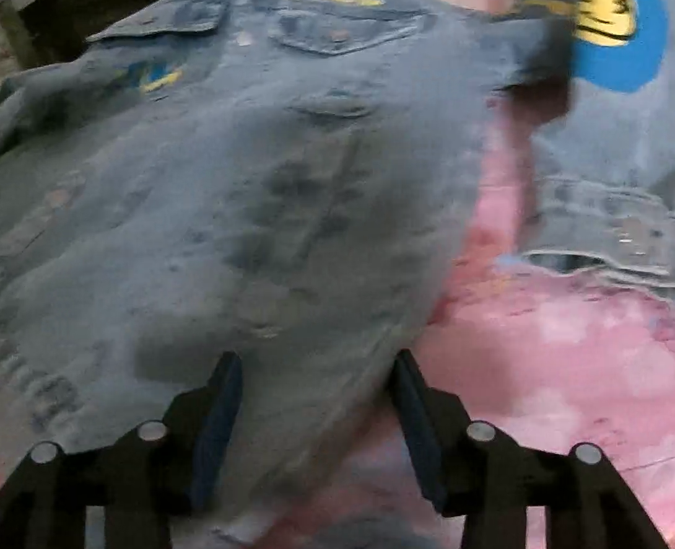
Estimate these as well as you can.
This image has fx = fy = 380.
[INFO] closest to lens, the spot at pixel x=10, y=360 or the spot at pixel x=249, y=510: spot at pixel x=249, y=510
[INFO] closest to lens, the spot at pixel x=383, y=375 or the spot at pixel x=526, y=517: spot at pixel x=526, y=517
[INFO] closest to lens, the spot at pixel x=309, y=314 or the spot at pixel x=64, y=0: spot at pixel x=309, y=314
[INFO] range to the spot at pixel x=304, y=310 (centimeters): 12
